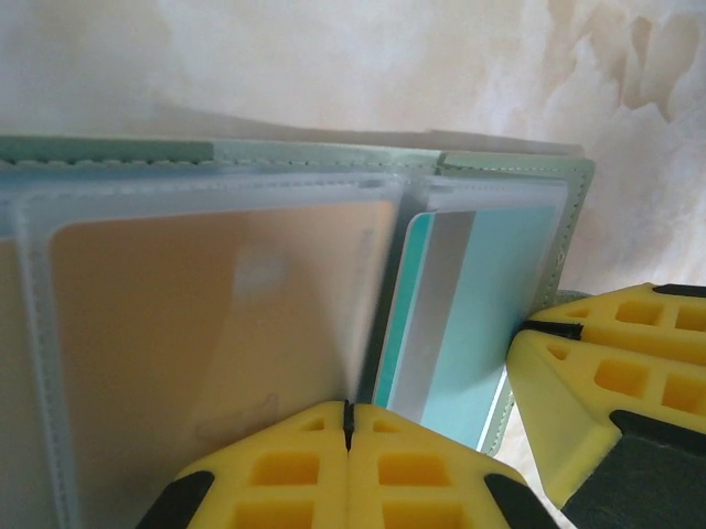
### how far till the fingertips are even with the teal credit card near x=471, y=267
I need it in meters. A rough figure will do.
It's 0.02 meters.

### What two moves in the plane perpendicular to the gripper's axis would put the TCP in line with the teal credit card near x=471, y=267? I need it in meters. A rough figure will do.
The gripper should go 0.03 meters to the right and 0.03 meters up.

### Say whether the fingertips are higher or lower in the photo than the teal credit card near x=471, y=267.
The fingertips are lower in the photo.

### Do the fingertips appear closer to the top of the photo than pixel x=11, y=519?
Yes.

